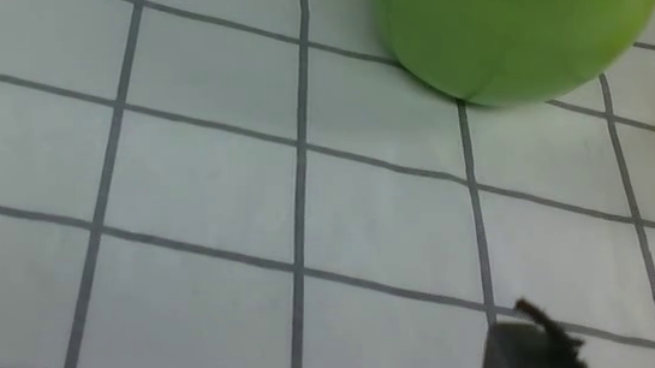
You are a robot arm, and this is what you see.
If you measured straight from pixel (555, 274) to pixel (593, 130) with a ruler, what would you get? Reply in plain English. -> I get 6.2 centimetres.
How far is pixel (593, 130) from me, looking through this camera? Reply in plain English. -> Close to 32.5 centimetres.
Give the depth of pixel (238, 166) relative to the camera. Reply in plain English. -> Maybe 26.7 centimetres.
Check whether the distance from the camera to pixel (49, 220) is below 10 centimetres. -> Nope.
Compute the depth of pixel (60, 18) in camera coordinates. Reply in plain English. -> Estimated at 28.0 centimetres.
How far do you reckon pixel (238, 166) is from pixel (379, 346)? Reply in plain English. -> Straight line: 5.7 centimetres.
